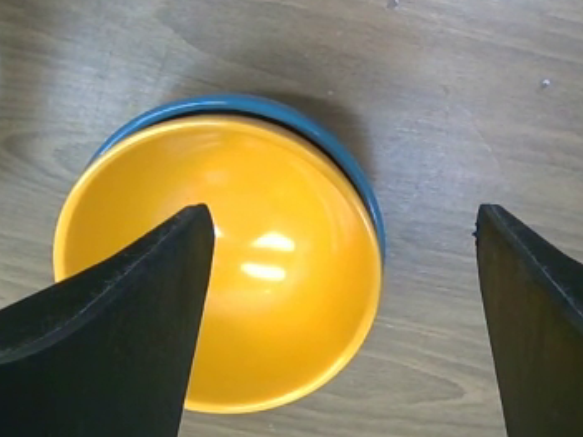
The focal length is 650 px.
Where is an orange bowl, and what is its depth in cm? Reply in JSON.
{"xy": [291, 301], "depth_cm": 26.0}
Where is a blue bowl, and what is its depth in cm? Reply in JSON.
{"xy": [258, 107], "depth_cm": 22.6}
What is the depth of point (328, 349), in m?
0.238
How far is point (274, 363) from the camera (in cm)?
24.6
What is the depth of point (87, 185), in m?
0.213
